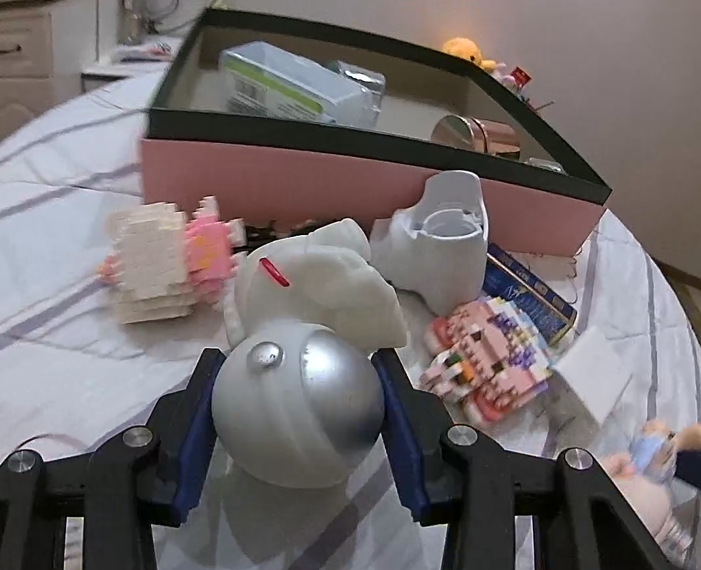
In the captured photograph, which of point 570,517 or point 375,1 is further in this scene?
point 375,1

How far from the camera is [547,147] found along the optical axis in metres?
0.286

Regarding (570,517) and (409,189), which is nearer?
(570,517)

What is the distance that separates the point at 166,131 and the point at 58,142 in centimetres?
11.7

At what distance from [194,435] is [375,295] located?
58 mm

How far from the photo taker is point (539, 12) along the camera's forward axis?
3.566ft

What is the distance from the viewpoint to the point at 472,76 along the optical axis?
14.77 inches

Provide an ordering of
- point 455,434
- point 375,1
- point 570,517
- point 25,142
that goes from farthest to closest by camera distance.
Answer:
point 375,1 → point 25,142 → point 455,434 → point 570,517

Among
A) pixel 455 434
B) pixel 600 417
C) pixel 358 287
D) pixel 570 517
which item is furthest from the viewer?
pixel 600 417

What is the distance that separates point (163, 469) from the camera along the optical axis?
0.067 m

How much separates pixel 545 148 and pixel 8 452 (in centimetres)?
37.1

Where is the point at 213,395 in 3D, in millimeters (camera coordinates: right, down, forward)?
(-31, 27, 89)

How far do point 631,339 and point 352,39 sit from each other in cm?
34.5

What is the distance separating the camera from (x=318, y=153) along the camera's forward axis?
0.168 m

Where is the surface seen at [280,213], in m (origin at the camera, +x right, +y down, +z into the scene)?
(-0.033, -0.034, 0.185)

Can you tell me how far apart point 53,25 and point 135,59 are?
0.316 meters

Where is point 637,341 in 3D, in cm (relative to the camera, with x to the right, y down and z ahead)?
(19.6, 4.1, 22.2)

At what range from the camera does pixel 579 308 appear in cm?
22.6

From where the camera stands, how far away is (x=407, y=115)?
0.342 metres

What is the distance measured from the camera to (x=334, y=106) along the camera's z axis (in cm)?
17.8

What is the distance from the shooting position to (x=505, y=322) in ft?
0.553

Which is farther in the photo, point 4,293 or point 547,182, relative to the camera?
point 547,182

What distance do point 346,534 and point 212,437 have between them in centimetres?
5.6
